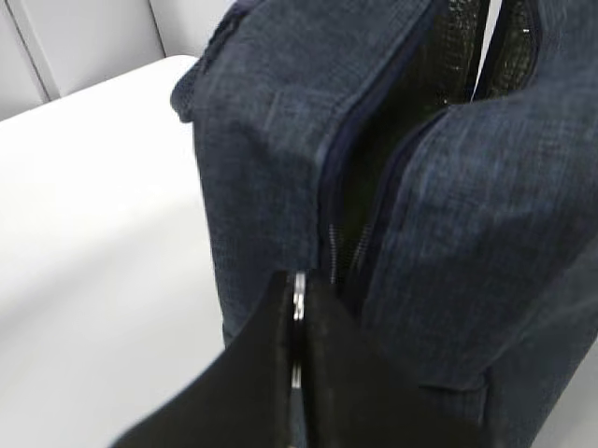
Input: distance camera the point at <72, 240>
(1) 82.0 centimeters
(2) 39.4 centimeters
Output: (2) 39.4 centimeters
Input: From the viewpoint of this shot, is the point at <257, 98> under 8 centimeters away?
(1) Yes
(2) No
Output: (2) No
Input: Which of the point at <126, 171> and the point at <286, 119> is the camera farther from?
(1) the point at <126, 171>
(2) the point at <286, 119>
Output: (1) the point at <126, 171>
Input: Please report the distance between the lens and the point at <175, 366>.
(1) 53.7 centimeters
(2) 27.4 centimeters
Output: (2) 27.4 centimeters
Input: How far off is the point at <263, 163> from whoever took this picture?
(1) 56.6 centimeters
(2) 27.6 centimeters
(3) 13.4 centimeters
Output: (3) 13.4 centimeters
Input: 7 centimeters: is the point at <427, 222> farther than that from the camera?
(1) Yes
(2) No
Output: (1) Yes
